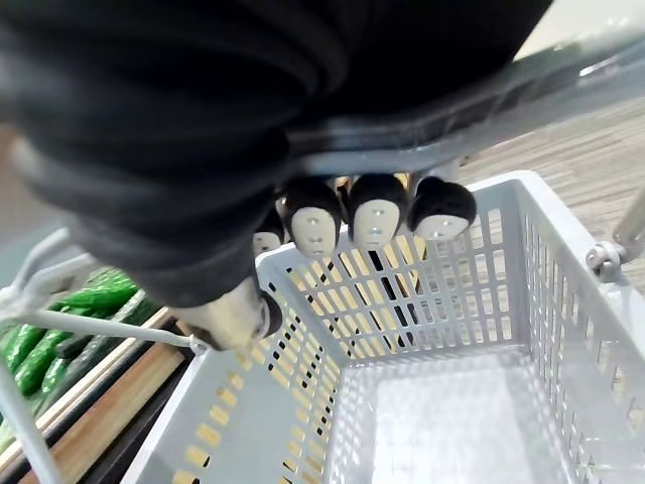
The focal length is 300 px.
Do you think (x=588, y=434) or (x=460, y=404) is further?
(x=460, y=404)

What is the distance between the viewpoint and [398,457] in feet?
1.022

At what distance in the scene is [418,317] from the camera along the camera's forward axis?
0.342 meters

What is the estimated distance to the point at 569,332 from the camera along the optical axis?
19.1 centimetres

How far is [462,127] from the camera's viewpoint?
0.070 metres

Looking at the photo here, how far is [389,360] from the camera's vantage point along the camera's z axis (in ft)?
1.283

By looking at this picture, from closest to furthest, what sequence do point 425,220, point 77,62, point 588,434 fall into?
point 77,62
point 425,220
point 588,434

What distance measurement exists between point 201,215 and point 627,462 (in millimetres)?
230

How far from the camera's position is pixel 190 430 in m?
0.214

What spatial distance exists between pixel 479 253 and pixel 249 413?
9.82 inches

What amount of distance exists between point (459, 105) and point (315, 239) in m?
0.054

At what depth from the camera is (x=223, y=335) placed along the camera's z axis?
0.094 metres

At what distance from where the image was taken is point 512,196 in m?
0.240

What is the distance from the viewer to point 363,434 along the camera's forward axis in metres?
0.342

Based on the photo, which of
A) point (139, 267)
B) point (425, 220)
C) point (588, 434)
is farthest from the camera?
point (588, 434)

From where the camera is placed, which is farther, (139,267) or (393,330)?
(393,330)

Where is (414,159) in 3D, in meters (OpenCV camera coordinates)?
(0.025, -0.024, 0.077)

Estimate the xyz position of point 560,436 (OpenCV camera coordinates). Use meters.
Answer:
(0.214, 0.158, 0.261)

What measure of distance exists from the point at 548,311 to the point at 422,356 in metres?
0.171

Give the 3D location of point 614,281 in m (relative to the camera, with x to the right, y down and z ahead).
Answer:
(0.132, 0.012, 0.133)

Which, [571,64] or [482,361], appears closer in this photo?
[571,64]

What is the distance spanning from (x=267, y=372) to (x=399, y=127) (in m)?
0.279

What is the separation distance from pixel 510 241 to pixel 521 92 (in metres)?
0.237
